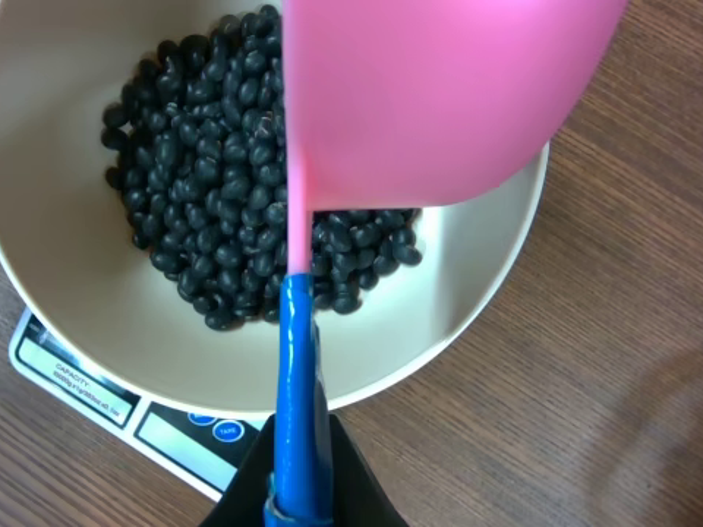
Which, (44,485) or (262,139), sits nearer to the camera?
(262,139)

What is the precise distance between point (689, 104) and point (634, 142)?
29 millimetres

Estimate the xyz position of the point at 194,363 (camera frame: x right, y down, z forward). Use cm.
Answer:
(-5.4, 3.5, 15.9)

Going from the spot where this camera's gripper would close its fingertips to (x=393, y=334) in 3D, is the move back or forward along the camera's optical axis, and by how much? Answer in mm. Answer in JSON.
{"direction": "forward", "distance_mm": 67}

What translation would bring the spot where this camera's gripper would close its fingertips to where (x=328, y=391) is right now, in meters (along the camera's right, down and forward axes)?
(0.002, 0.004, 0.047)

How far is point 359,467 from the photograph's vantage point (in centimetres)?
6.9

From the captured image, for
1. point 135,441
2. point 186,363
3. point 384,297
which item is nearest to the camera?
point 186,363

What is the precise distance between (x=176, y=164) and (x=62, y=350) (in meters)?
0.119

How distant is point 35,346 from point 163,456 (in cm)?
8.4

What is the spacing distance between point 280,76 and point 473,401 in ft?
0.576

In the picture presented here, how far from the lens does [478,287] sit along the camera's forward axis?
0.139 meters

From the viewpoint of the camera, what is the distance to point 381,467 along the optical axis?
24.2 centimetres

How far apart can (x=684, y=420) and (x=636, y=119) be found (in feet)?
0.476

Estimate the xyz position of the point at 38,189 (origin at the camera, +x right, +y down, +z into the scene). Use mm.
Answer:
(-108, -26, 153)

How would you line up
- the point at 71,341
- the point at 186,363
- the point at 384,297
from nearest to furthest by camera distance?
the point at 71,341, the point at 186,363, the point at 384,297

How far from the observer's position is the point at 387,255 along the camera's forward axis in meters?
0.189

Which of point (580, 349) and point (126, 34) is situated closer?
point (126, 34)

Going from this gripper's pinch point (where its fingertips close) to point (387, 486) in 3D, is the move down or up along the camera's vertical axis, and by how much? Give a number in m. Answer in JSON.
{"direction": "down", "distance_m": 0.079}

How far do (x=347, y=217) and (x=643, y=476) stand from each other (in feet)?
0.644

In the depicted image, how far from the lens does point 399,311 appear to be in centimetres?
17.5

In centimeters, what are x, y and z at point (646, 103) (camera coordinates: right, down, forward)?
(13.7, -7.5, 23.3)

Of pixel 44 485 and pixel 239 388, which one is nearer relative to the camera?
pixel 239 388

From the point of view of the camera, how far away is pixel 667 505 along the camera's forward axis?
9.56 inches

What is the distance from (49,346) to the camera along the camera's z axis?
8.67 inches

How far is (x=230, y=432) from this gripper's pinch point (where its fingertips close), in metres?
0.143

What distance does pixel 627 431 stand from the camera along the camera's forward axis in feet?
0.791

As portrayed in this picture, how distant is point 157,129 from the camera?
0.588 feet
